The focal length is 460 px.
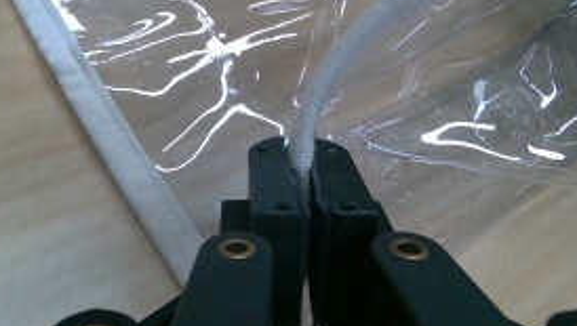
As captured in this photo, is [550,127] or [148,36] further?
[550,127]

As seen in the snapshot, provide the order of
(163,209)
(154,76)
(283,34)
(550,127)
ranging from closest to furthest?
1. (163,209)
2. (154,76)
3. (283,34)
4. (550,127)

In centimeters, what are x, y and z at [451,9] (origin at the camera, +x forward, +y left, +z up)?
(21.3, -7.4, 7.0)

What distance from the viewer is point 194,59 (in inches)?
5.88

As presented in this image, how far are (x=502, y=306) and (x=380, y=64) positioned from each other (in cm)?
9.4

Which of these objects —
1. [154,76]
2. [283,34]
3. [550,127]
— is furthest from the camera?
[550,127]

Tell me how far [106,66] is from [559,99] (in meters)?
0.19

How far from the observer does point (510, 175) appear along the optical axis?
168mm

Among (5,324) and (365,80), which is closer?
(5,324)

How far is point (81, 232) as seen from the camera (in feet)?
0.36

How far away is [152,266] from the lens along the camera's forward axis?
113 mm

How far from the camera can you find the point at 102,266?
10.9cm

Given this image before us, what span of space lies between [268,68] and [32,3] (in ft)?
0.26

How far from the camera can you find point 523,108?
0.19m

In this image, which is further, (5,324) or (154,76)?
(154,76)

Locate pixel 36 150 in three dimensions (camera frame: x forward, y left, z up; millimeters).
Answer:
(118, 68, 3)

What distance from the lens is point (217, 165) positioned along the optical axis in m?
0.13

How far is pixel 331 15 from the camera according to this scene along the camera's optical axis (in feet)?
0.60

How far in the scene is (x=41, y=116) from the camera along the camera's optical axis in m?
0.12

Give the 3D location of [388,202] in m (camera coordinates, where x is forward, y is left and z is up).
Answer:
(0.139, -0.030, -0.012)

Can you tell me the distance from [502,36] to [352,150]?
11.9 cm

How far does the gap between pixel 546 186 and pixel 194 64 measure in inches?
5.18

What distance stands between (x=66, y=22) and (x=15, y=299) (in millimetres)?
89
